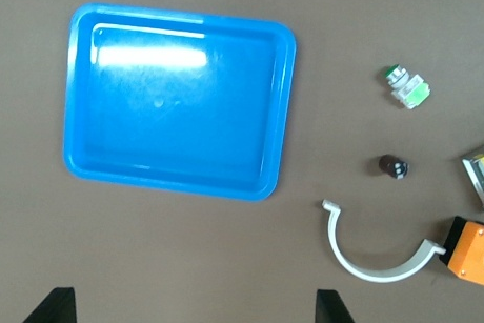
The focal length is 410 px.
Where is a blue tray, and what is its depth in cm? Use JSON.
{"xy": [177, 96], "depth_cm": 62.8}
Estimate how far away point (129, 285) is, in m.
0.683
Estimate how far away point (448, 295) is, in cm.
64.9
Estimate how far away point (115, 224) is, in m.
0.667
